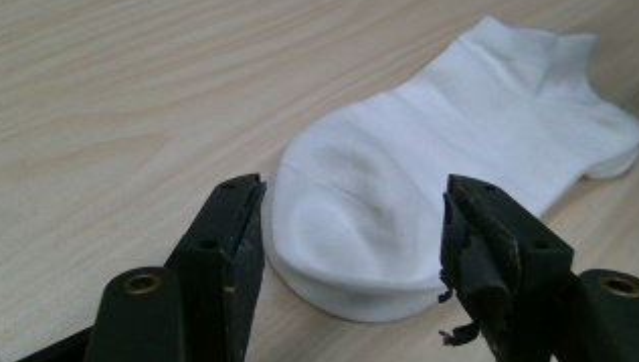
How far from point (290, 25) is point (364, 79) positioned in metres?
0.05

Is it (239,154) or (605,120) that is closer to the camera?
(239,154)

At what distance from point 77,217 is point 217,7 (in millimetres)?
127

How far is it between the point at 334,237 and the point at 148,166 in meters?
0.07

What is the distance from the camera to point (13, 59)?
0.579 ft

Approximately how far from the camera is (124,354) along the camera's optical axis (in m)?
0.06

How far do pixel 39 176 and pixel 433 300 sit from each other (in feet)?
0.46

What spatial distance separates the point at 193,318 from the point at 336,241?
0.08 m

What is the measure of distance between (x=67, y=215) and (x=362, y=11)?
17.6cm

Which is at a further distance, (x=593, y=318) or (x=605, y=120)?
(x=605, y=120)

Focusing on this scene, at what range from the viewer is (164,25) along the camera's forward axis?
20.4 centimetres

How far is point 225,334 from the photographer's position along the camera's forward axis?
7.3cm

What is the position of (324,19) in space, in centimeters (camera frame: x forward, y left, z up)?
(22.9, -0.3, 8.4)

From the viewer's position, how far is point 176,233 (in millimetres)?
147

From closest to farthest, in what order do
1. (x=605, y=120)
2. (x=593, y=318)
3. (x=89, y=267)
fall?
(x=593, y=318)
(x=89, y=267)
(x=605, y=120)

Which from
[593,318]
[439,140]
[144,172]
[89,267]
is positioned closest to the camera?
[593,318]

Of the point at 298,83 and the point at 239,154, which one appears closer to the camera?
the point at 239,154

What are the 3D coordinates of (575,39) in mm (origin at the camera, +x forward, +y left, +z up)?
(233, -136, 75)

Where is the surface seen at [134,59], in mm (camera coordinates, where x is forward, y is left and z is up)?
(189, 80, 52)

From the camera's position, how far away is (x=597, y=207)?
0.620 feet

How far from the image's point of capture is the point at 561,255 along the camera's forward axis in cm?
7.0

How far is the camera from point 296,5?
231mm

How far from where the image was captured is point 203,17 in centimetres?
21.2
